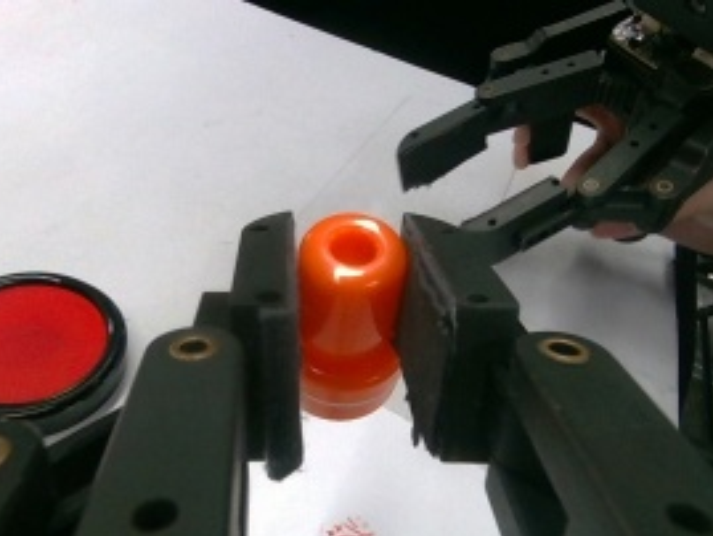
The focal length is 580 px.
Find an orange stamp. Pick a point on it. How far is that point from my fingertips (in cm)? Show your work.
Where the fingertips would meet: at (332, 293), depth ≈ 10.8 cm
Orange stamp: at (351, 317), depth ≈ 10.4 cm
Ahead = object depth - fingertip depth = 10.4 - 10.8 = -0.4 cm
Right of the fingertips ≈ 0.3 cm
Down from the fingertips ≈ 0.4 cm
Total distance = √(ahead² + right² + down²) = √((-0.4)² + 0.3² + 0.4²) = 0.6 cm
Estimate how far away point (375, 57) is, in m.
0.47
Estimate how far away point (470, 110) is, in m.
0.23
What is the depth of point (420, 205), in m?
0.33
